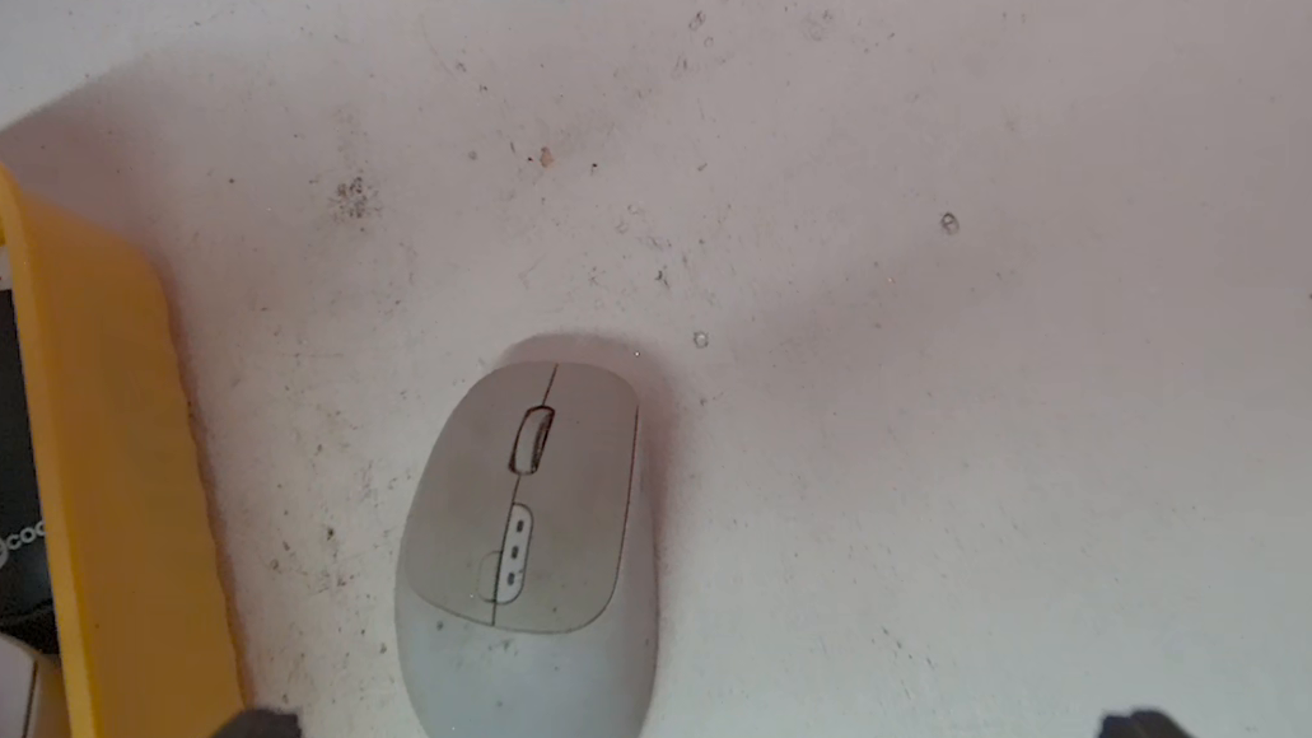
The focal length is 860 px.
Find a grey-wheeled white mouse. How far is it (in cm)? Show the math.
Position in the image: (522, 603)
Opposite edges: (397, 588), (654, 588)
Apparent span = 654 - 397 = 257 px
Physical span ≈ 6.5 cm
Distance = focal length × physical span / apparent span = 860 × 6.5 / 257 = 21.8 cm
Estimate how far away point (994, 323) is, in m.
0.238
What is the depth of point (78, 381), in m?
0.235
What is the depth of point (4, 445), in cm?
23.8
